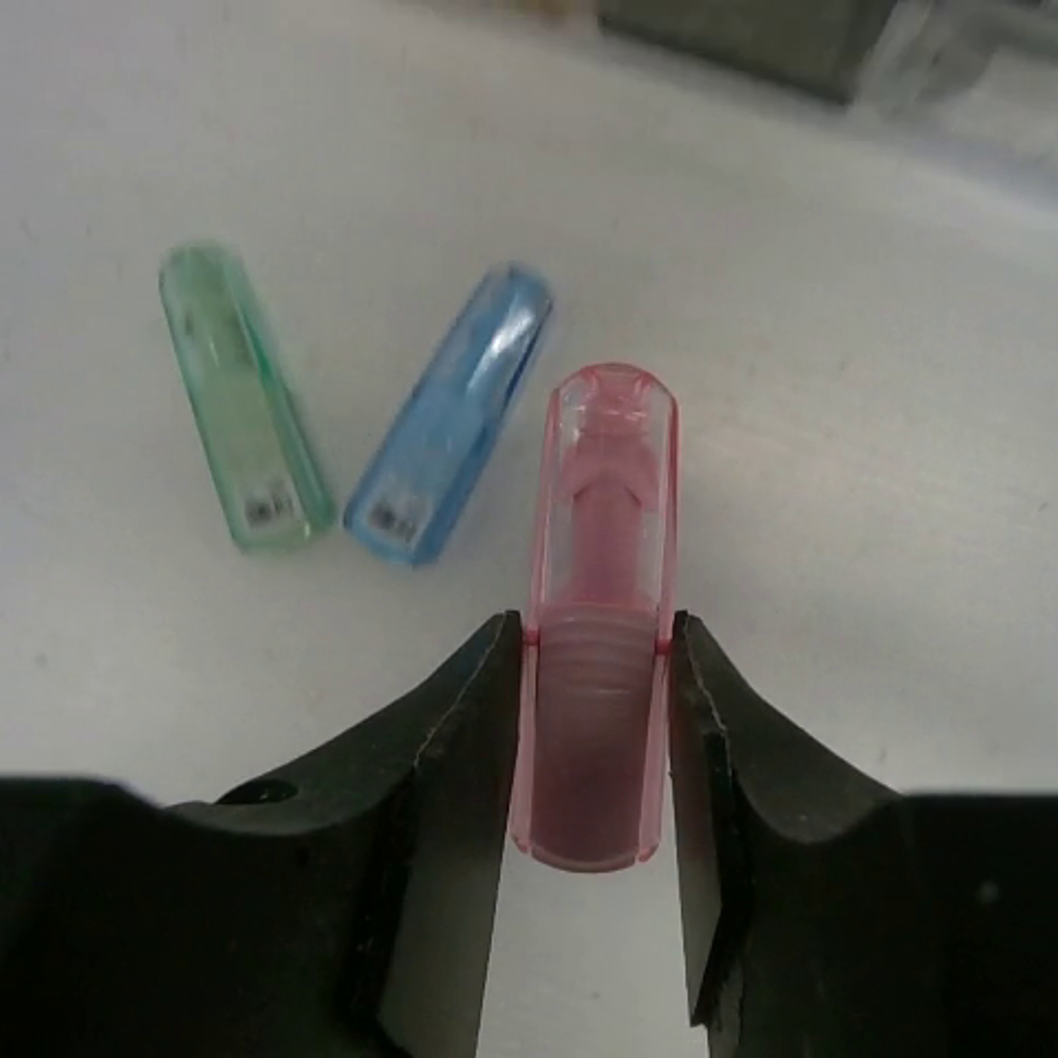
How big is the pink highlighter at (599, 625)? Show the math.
Physical size ≈ 8.4 cm
Endpoints: (582, 871), (619, 364)
Size in the image = √((619 − 582)² + (871 − 364)²) = 508 px
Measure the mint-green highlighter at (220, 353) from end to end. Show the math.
Physical size ≈ 8.7 cm
Endpoints: (181, 248), (292, 546)
Size in the image = √((292 − 181)² + (546 − 248)²) = 318 px
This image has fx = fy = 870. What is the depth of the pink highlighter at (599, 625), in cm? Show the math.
Distance = focal length × physical size / size in the image = 870 × 8.4 / 508 = 14.4 cm
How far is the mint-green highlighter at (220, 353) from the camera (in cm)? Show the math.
Distance = focal length × physical size / size in the image = 870 × 8.7 / 318 = 23.8 cm
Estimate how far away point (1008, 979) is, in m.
0.03
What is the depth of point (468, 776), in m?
0.10
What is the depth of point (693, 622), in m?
0.14
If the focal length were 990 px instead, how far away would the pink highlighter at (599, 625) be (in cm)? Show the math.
Distance = focal length × physical size / size in the image = 990 × 8.4 / 508 = 16.4 cm
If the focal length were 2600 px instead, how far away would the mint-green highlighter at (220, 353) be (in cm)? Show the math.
Distance = focal length × physical size / size in the image = 2600 × 8.7 / 318 = 71.1 cm
